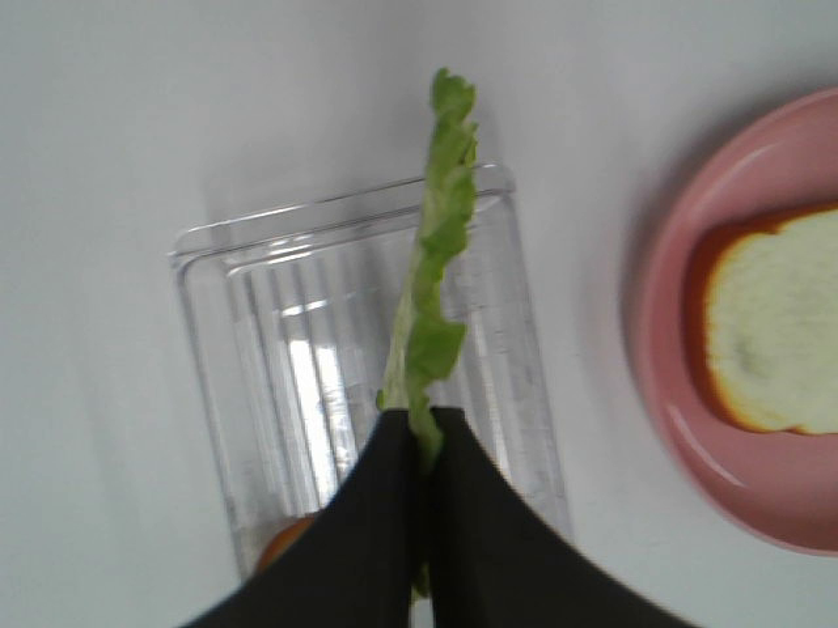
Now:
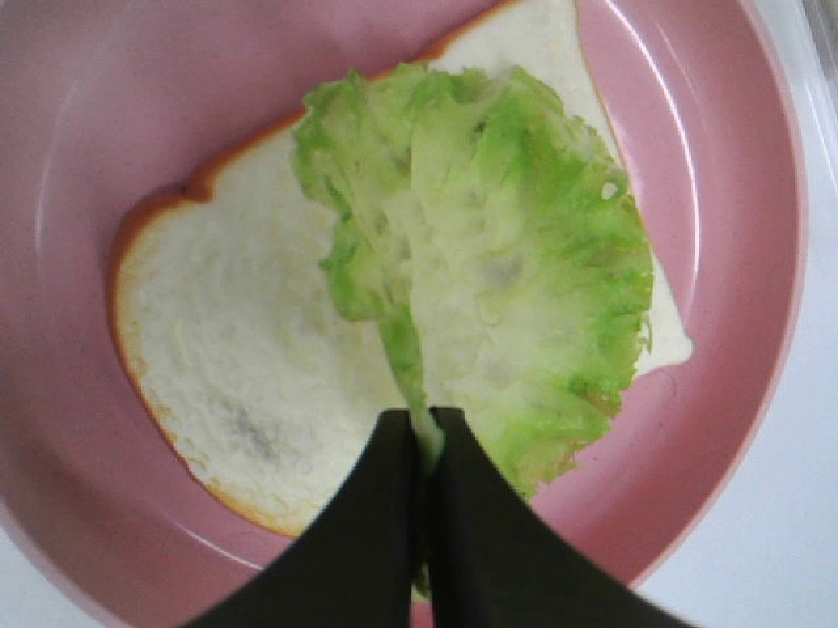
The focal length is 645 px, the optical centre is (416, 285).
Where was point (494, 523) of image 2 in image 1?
on the gripper
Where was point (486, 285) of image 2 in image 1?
out of view
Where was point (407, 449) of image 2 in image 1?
on the gripper
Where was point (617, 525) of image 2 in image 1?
out of view
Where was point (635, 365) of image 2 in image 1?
out of view
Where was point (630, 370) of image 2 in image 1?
out of view
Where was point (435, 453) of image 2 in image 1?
on the gripper
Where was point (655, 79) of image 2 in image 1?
out of view
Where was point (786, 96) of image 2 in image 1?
out of view
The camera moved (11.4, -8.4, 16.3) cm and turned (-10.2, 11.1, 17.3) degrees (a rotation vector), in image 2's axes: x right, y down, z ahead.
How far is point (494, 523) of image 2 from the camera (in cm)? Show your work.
In image 1: it moves with the camera, so can't triangulate
Depth ~ 8.0 cm
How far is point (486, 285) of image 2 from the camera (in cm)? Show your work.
In image 1: out of view, so can't triangulate
Depth ~ 14.8 cm
